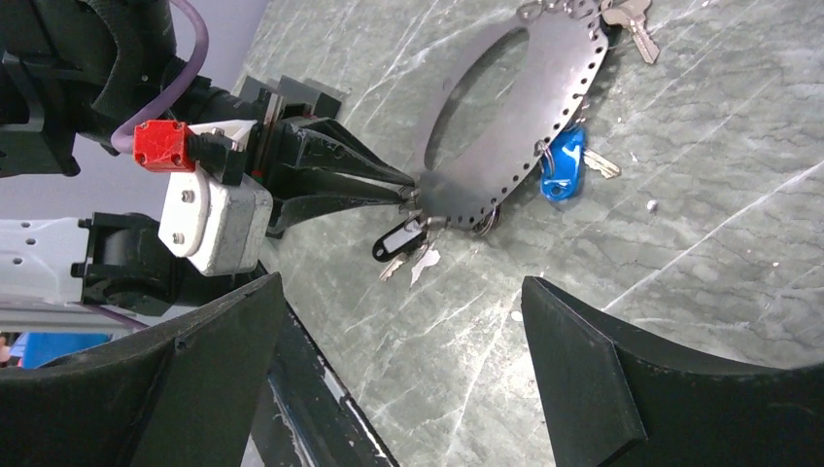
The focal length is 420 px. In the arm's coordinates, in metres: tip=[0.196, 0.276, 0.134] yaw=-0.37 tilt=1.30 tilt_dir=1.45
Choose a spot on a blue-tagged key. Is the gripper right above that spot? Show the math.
Blue-tagged key: at (562, 158)
Where the gripper would land: (556, 317)
Gap right in the picture ≈ 0.019 m
Gap up in the picture ≈ 0.088 m
Picture right, in the arm's axes = (cos(yaw), sin(yaw)) = (cos(-0.37), sin(-0.37)) = (0.932, -0.362)
Picture up, in the arm's axes = (-sin(yaw), cos(yaw)) = (0.362, 0.932)
Move = gap right · picture right + gap up · picture up = 0.019 · (0.932, -0.362) + 0.088 · (0.362, 0.932) = (0.050, 0.075) m
New position = tip + move = (0.196, 0.276) + (0.050, 0.075) = (0.246, 0.351) m
Length of the move = √(0.050² + 0.075²) = 0.090 m
Lined up (within 0.02 m)? 0.090 ≥ 0.02, so no
